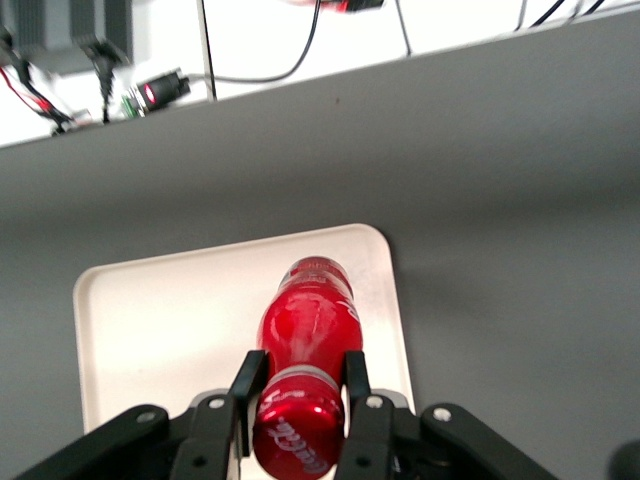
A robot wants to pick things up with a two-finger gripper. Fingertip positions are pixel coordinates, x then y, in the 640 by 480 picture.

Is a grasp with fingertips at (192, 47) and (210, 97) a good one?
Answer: No

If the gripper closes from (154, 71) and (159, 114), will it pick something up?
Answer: Yes

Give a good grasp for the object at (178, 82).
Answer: [[145, 71], [163, 119]]

